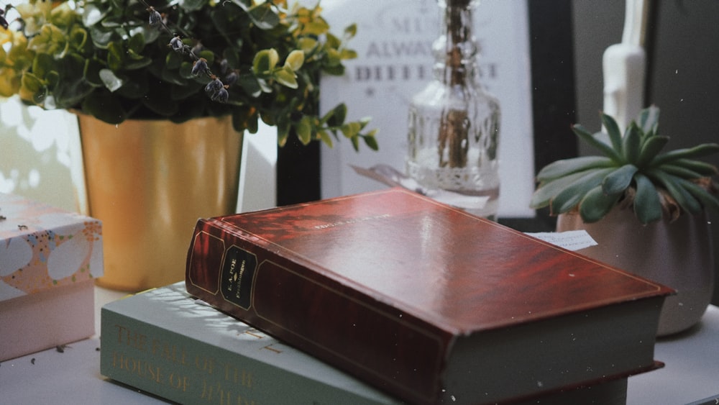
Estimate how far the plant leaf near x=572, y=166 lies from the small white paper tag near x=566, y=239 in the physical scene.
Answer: Close to 0.063 metres.
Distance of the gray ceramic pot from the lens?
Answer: I'd say 0.829 metres.
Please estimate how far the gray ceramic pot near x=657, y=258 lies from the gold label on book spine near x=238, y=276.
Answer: 0.287 metres or so.
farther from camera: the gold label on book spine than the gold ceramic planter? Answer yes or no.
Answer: No.
